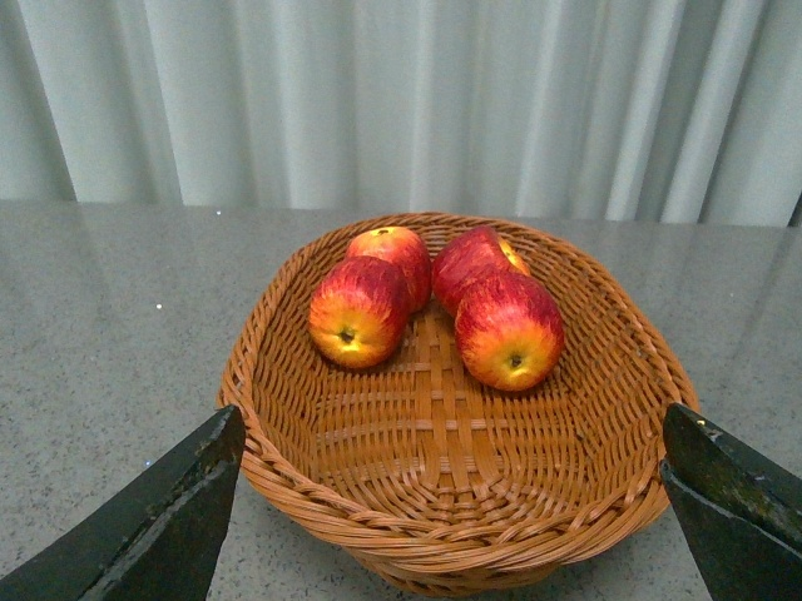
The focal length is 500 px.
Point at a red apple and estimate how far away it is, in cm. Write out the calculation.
Location: (360, 301)
Edges: (359, 257), (359, 367)
Apparent size = 367 - 257 = 110 px
Actual size ≈ 7.1 cm
Depth = focal length · actual size / apparent size = 500 · 7.1 / 110 = 32.3 cm
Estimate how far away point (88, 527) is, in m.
0.07
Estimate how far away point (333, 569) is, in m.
0.22
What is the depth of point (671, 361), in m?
0.26
